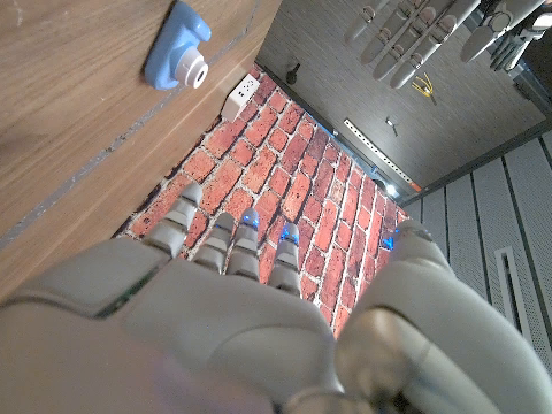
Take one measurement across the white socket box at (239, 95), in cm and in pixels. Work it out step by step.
Physical span ≈ 14.6 cm
Edges: (225, 118), (252, 77)
Span in pixels = √((252 − 225)² + (118 − 77)²) = 49 px
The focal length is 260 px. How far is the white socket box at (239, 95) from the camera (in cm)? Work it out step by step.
Depth = focal length × physical span ÷ span in pixels = 260 × 14.6 ÷ 49 = 77.5 cm
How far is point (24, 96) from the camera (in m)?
0.164
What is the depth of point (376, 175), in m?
2.207
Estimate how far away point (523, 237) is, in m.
1.338
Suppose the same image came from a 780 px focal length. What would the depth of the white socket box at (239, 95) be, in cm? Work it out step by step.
Depth = focal length × physical span ÷ span in pixels = 780 × 14.6 ÷ 49 = 232.4 cm
